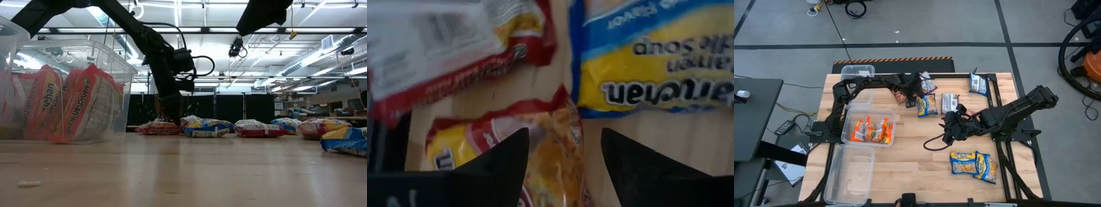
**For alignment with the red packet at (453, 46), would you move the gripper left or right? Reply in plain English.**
The red packet at (453, 46)? left.

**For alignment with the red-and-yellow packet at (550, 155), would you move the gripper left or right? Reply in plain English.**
The red-and-yellow packet at (550, 155)? left.

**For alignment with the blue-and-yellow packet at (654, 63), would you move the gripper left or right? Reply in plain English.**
The blue-and-yellow packet at (654, 63)? right.

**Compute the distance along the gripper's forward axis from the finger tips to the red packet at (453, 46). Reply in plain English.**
Around 1.3 cm forward.

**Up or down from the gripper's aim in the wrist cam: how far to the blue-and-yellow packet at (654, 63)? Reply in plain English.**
Offset is 4.3 cm up.

